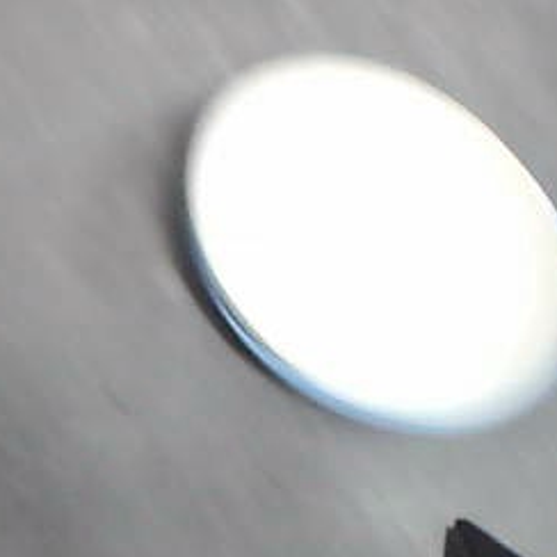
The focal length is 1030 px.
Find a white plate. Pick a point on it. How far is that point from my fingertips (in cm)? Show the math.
Where the fingertips would meet: pixel (214, 556), depth ≈ 12.3 cm
White plate: pixel (384, 254), depth ≈ 53.0 cm
Ahead = object depth - fingertip depth = 53.0 - 12.3 = 40.7 cm
Right of the fingertips ≈ 9.0 cm
Down from the fingertips ≈ -5.7 cm
Straight-line distance = √(ahead² + right² + down²) = √(40.7² + 9.0² + (-5.7)²) = 42.1 cm
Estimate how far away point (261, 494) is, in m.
0.45
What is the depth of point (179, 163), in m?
0.54
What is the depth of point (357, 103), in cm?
57.0
